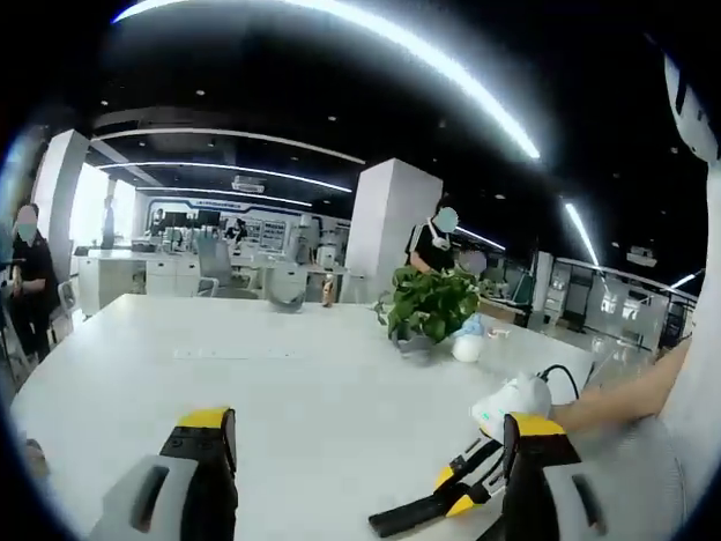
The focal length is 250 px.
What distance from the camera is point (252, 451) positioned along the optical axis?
0.824 feet

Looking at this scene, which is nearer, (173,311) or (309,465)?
(309,465)

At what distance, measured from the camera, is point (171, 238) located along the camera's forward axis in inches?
153.50

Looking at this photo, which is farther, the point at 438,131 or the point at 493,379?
the point at 438,131

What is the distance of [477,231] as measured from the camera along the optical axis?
448.6 centimetres

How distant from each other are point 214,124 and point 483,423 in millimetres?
4072

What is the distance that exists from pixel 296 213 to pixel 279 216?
0.38 metres

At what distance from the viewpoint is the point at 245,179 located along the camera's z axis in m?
4.70

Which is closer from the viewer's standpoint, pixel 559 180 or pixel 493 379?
pixel 493 379

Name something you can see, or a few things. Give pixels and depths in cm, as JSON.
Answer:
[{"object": "table", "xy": [244, 354], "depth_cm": 54.3}, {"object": "potted plant", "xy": [429, 305], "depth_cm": 74.3}]

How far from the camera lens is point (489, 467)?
0.25m

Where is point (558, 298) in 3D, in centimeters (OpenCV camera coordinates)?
(479.3, 55.7, 446.2)

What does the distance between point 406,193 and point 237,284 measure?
2.34 m

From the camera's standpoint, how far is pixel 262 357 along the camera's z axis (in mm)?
548

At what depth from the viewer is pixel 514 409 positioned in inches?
6.37

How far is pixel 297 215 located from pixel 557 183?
4.86 m

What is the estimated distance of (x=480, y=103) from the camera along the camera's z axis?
68.59 inches

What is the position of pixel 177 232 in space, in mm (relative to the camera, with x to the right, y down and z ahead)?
(-3773, -876, 3959)
